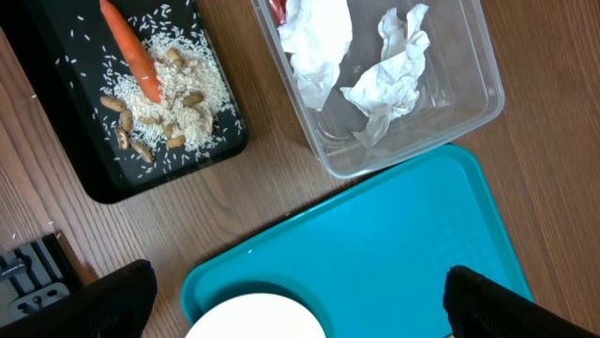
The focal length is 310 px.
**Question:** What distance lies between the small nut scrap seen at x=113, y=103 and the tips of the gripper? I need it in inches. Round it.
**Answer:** Something like 13 in.

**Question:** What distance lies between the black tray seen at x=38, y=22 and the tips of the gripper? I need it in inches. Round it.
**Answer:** Something like 16 in.

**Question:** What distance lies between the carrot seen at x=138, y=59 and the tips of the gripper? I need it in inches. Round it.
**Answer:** Something like 13 in.

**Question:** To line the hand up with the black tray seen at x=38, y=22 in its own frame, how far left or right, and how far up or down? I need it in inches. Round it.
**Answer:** Move 11 in left and 3 in up.

